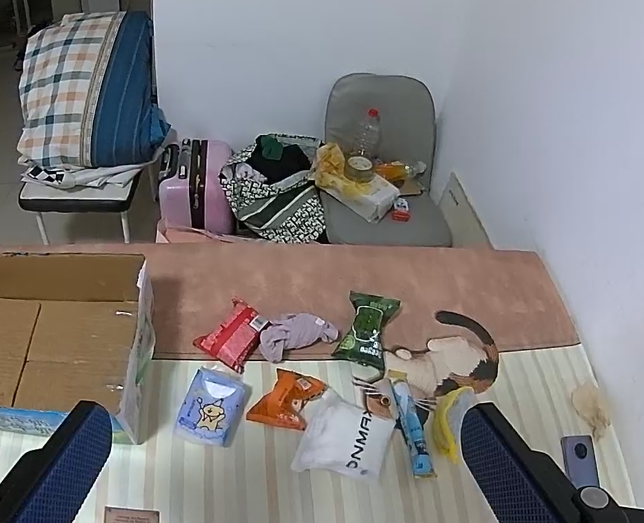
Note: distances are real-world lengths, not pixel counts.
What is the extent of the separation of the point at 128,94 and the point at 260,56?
1.349 feet

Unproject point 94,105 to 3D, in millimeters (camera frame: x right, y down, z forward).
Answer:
(-666, -475, 1075)

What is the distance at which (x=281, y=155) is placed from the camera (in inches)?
52.18

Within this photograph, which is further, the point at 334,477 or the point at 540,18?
the point at 540,18

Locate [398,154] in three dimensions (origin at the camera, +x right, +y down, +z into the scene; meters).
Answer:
(0.248, -0.343, 1.327)

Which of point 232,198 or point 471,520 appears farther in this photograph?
point 232,198

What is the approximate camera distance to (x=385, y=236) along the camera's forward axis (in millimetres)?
1199

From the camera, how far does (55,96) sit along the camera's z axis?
1.04 metres

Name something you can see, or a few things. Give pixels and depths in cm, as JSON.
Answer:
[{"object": "lilac cloth", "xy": [296, 333], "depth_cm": 58.3}, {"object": "pink mat", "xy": [427, 292], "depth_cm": 71.2}, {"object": "orange packet", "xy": [287, 399], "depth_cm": 50.5}]

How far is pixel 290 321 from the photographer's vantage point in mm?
592

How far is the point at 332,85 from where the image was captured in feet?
4.06

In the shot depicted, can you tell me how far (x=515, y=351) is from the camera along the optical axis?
0.65 metres

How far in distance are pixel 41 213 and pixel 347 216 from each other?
3.331ft

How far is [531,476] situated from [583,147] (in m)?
0.80

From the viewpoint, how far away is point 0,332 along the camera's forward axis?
1.666ft

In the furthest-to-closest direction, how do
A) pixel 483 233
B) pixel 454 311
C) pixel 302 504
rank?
pixel 483 233, pixel 454 311, pixel 302 504

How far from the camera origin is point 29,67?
1044 millimetres

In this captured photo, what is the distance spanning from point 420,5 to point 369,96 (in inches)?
13.07
